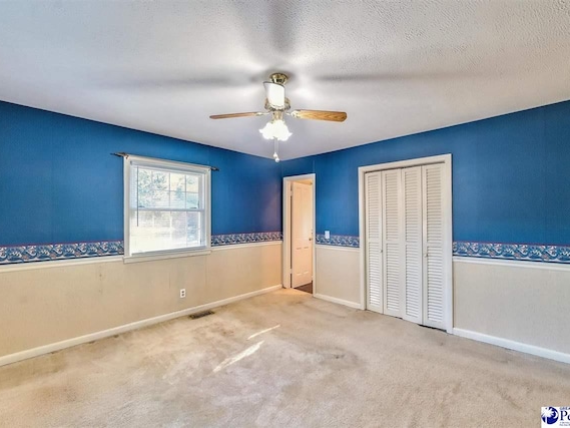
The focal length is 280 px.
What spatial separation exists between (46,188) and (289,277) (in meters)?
3.75

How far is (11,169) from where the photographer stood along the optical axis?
261cm

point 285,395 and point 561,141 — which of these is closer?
point 285,395

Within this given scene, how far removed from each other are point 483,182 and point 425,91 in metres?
1.37

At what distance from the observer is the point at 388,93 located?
2.46 m

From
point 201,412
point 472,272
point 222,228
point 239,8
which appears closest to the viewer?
point 239,8

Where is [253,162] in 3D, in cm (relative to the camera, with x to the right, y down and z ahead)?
(-53, -87, 481)

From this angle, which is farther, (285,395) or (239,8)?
(285,395)

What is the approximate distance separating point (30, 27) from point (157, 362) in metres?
2.65

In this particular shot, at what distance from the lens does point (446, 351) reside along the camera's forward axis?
283cm

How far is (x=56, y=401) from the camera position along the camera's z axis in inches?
81.1

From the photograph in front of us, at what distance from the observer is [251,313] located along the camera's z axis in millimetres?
3929

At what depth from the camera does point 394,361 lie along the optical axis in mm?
2627

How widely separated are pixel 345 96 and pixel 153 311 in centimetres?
334

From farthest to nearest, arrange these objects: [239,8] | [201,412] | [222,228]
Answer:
[222,228] → [201,412] → [239,8]

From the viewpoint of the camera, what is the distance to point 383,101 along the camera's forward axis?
8.62 feet

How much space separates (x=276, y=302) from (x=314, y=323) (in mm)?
980

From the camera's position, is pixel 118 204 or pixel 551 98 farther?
pixel 118 204

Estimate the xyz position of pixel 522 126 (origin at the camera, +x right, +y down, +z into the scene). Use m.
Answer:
(2.40, -0.88, 2.85)

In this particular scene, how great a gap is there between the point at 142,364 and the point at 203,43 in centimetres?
269

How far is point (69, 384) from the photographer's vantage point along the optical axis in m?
2.26

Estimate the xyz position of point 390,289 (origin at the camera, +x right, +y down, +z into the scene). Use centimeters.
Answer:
(145, 104, 388)

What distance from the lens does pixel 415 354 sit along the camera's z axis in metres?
2.77
